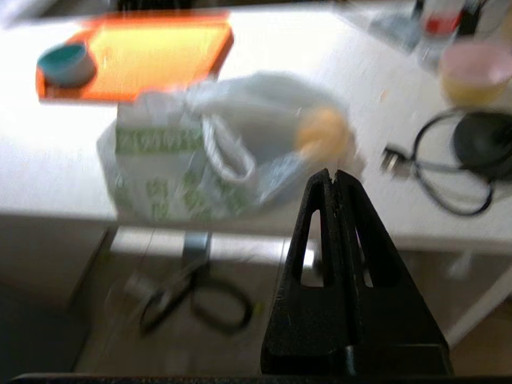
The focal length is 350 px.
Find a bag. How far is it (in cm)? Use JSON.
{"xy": [218, 144], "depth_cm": 41.7}
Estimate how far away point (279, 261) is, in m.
1.30
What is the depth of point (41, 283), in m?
1.19
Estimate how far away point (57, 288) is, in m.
1.25
